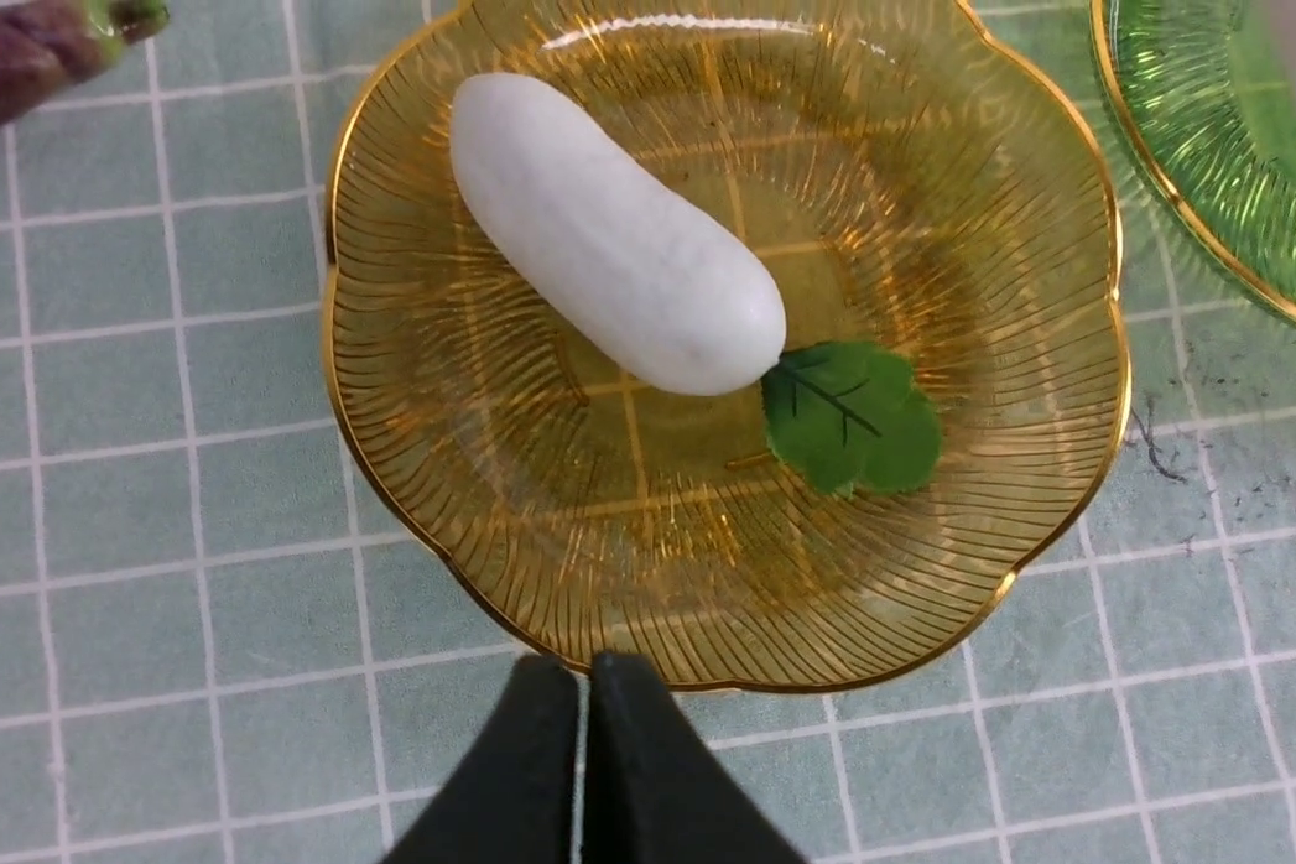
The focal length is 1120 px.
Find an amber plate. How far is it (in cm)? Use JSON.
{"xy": [839, 119], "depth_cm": 38.7}
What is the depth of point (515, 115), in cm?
33.2
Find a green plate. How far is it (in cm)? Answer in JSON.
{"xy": [1253, 181], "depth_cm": 39.8}
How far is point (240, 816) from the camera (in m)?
0.34
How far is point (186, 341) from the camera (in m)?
0.37
